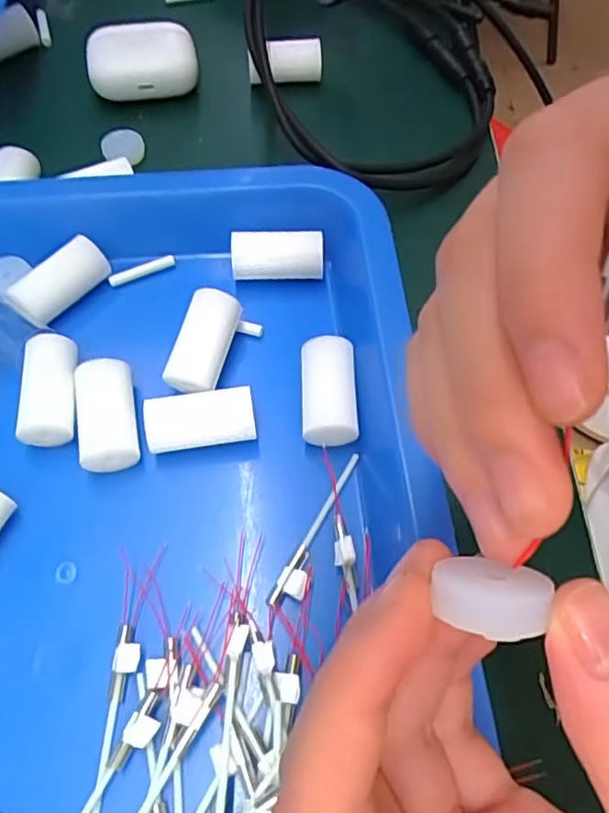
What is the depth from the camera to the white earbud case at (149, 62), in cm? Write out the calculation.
Edge pixels: (85, 61), (198, 61)
Real size parallel to the image plane ≈ 6.0 cm
Size in the image = 198 − 85 = 113 px
Focal length ≈ 630 px
Distance from the camera = focal length × real size ÷ size in the image = 630 × 6.0 ÷ 113 = 33.5 cm
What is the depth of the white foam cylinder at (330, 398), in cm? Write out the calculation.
Edge pixels: (326, 335), (329, 447)
Real size parallel to the image plane ≈ 4.4 cm
Size in the image = √((329 − 326)² + (447 − 335)²) = 112 px
Distance from the camera = focal length × real size ÷ size in the image = 630 × 4.4 ÷ 112 = 24.8 cm
